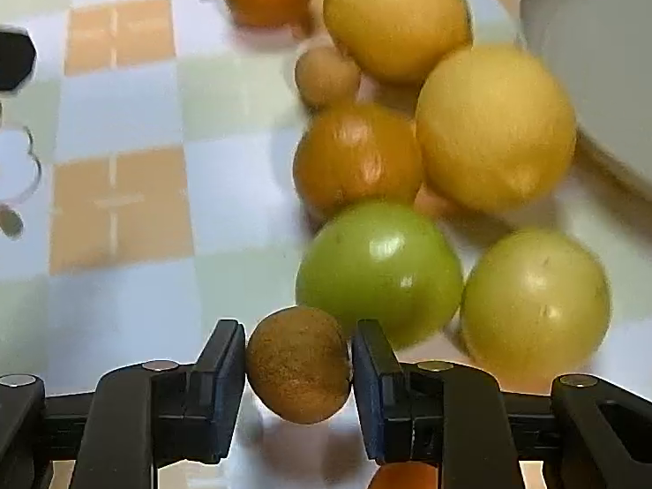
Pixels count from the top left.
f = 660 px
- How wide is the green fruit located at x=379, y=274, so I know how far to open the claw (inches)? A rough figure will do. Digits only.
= 2
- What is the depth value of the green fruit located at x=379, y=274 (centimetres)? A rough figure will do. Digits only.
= 18
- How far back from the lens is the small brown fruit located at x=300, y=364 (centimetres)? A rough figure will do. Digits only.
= 13
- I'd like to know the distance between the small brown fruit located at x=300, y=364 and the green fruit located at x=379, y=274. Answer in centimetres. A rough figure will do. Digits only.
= 5
